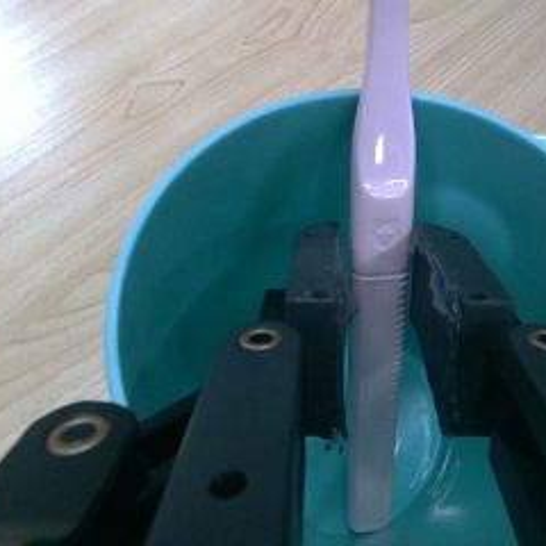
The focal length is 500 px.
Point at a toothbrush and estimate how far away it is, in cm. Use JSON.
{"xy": [383, 142], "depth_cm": 8.6}
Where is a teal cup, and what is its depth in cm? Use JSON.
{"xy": [255, 185], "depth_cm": 9.4}
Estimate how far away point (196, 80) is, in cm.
22.4
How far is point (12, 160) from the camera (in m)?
0.193
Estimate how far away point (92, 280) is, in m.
0.175
